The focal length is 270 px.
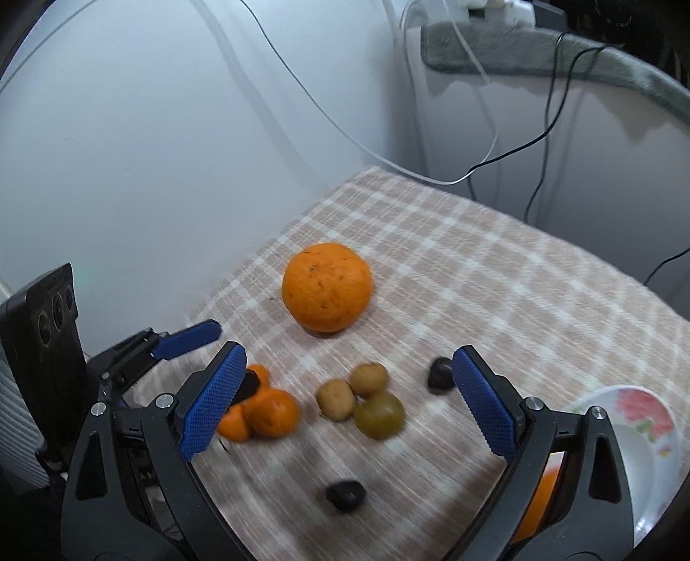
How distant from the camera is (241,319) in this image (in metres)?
0.250

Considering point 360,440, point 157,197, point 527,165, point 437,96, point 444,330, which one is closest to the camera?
point 360,440

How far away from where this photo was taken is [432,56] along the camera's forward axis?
272mm

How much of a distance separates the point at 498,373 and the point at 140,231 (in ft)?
1.126

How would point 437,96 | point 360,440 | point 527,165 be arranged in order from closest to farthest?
1. point 360,440
2. point 527,165
3. point 437,96

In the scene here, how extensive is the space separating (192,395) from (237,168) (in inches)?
10.01

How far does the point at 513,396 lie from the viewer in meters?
0.068

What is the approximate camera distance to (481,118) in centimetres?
31.3

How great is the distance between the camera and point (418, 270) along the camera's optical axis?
0.230 metres

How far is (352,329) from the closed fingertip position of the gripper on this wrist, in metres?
0.085

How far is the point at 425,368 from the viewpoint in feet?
0.581

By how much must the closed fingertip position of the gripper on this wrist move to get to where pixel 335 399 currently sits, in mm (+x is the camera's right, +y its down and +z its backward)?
(-9, 46, -31)

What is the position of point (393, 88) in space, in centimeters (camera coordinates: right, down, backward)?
(7.2, -29.0, -34.3)

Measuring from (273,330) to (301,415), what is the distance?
8.5 centimetres

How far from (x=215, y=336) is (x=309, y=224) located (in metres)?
0.177

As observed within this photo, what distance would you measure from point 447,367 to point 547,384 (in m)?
0.081

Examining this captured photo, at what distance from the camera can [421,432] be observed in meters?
0.149

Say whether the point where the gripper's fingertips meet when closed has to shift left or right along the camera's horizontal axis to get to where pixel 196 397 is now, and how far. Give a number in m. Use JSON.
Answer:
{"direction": "left", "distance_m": 0.049}

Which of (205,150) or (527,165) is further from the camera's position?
(527,165)

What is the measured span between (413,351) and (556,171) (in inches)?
13.14

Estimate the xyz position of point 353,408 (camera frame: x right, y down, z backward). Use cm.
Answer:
(0.4, 9.0, -16.1)

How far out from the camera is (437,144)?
41.6cm

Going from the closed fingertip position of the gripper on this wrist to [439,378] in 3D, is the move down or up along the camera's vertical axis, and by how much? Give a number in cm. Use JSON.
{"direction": "down", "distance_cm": 3.1}

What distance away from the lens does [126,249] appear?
20.6 cm

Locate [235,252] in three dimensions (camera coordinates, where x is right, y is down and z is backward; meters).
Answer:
(-0.136, -0.025, -0.302)

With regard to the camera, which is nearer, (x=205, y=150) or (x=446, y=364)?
(x=446, y=364)

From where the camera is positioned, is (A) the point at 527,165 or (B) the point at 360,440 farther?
(A) the point at 527,165
